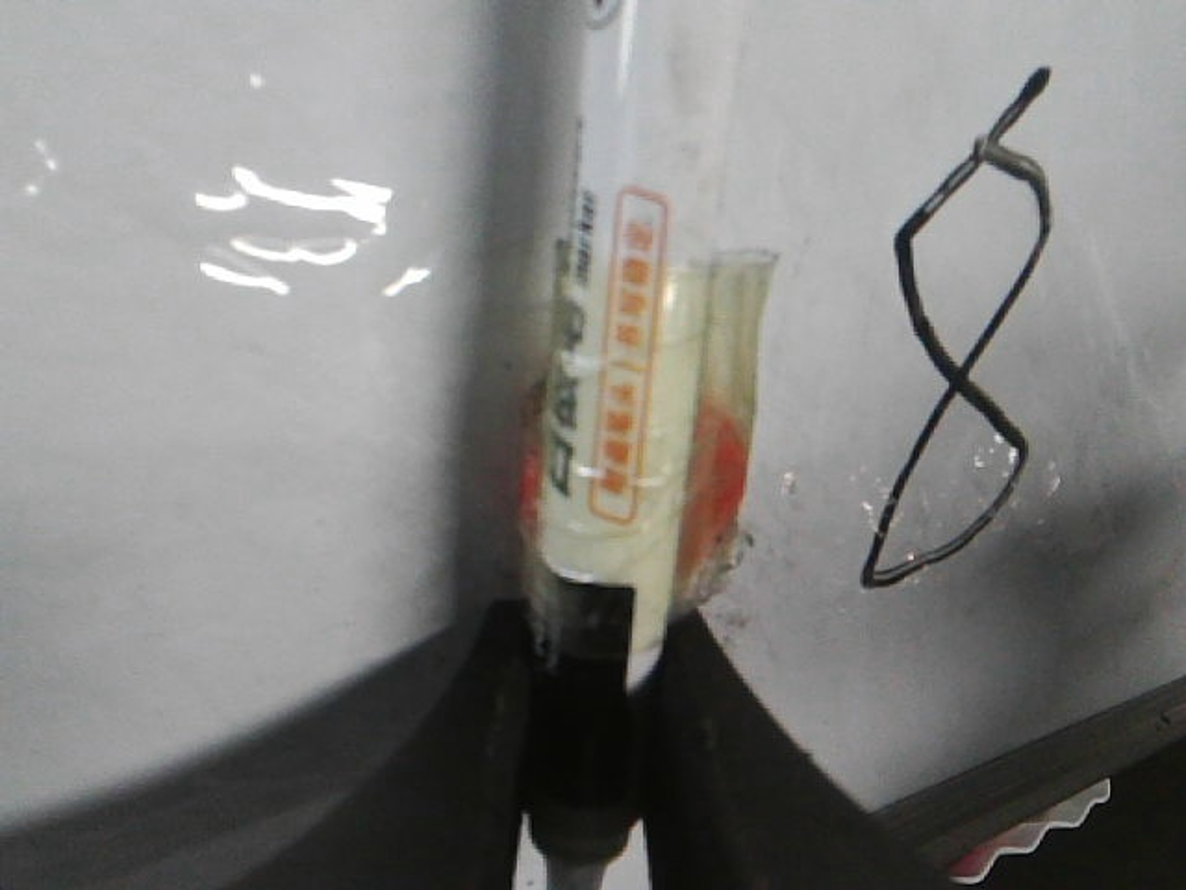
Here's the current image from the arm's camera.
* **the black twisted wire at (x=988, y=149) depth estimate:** 15.0 cm
